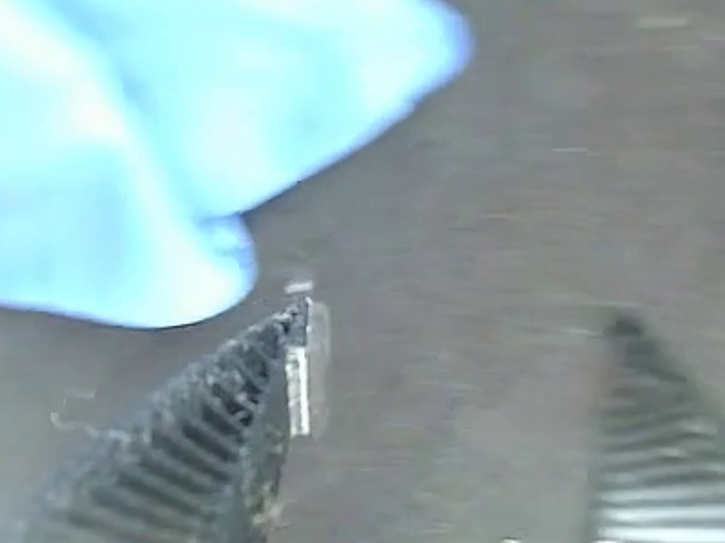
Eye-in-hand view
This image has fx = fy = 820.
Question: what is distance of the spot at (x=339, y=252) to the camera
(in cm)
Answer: 20.6 centimeters

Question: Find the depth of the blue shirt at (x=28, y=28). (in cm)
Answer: 18.0 centimeters

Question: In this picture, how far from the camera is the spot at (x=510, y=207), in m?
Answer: 0.199 meters

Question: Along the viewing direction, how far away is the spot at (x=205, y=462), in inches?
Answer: 3.9 inches

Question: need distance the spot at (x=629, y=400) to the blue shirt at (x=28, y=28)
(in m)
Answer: 0.149 meters

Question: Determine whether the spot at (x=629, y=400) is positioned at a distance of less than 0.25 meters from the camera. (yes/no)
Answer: Yes

